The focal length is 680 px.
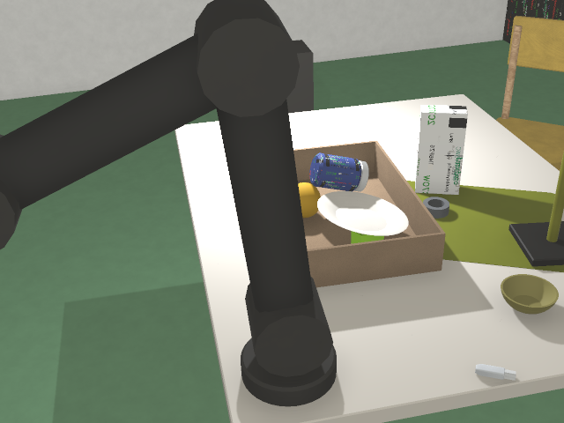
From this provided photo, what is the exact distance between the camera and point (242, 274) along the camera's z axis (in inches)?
46.33

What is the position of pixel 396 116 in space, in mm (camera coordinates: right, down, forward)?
(293, -243, 1752)

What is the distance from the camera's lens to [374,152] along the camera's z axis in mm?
1462

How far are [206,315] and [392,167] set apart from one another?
1234mm

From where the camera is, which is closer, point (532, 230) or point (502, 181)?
point (532, 230)

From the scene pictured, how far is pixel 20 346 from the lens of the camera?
228.4cm

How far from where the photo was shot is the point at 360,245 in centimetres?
111.1

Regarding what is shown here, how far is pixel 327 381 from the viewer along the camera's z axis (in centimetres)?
91.8

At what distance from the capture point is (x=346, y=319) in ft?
3.50

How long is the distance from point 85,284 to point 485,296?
71.95 inches

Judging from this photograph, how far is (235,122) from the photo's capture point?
0.73 meters

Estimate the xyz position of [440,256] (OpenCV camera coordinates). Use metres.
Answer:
(0.267, 0.075, 1.152)

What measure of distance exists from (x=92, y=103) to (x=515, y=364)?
0.68 meters

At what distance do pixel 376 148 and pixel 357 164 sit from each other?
6.56 inches

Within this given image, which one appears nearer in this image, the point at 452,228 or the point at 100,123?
the point at 100,123

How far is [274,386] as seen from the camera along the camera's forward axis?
0.90 meters

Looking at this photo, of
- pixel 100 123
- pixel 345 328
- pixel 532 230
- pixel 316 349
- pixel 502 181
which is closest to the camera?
pixel 100 123
